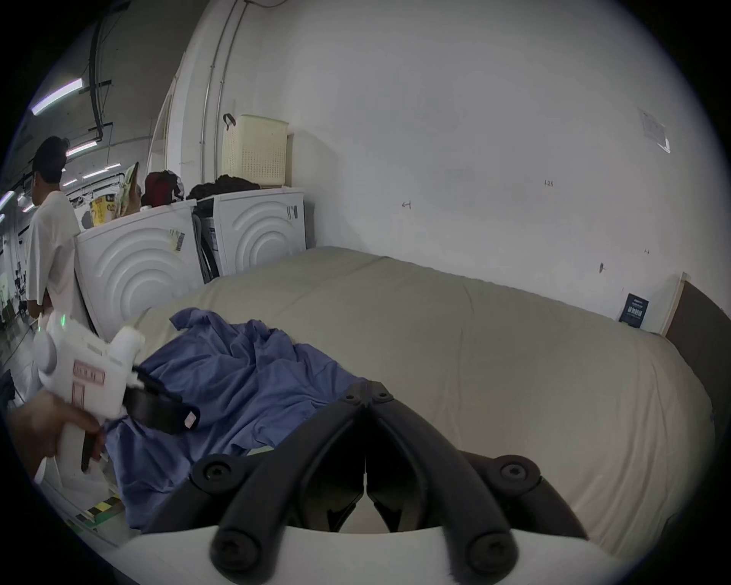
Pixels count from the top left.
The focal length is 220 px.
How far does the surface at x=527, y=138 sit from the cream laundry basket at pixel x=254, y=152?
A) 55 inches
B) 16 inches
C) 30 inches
A
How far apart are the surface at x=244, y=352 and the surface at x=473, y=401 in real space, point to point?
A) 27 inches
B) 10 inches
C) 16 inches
C
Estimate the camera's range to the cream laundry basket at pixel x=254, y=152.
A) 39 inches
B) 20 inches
A
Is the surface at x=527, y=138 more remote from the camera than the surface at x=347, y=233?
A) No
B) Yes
A
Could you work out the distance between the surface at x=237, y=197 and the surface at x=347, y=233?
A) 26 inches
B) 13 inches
A
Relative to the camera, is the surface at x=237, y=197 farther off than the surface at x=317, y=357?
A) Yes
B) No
A
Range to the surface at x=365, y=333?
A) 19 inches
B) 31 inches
A
